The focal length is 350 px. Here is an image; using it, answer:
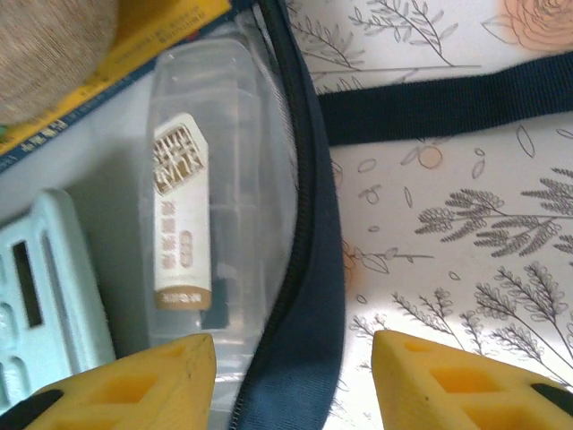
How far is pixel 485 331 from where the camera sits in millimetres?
132

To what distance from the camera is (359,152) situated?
15.2 cm

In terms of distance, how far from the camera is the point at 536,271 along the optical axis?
0.13m

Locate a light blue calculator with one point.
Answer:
[36,305]

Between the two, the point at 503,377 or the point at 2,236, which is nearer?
the point at 503,377

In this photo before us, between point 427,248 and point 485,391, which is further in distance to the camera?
point 427,248

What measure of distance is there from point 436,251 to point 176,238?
10.0cm

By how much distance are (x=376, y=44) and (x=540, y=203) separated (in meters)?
0.09

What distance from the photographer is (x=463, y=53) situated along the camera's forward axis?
0.470ft

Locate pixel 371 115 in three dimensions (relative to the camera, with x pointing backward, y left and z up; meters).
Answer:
(-0.151, -0.035, 0.043)

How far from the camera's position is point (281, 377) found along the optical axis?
0.12m

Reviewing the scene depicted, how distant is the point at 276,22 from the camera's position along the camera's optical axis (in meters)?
0.14

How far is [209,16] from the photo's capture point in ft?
0.44

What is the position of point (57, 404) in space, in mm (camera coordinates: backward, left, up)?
(-59, 39, -32)

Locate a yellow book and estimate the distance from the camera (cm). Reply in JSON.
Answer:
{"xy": [135, 46], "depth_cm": 13.7}

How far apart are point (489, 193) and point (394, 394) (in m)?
0.09

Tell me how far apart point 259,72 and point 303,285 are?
0.09m

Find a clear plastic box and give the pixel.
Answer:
(192, 206)

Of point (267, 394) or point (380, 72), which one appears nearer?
point (267, 394)

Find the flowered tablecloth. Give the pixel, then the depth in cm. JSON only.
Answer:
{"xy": [466, 270], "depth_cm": 13.5}

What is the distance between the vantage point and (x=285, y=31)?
13.7 centimetres
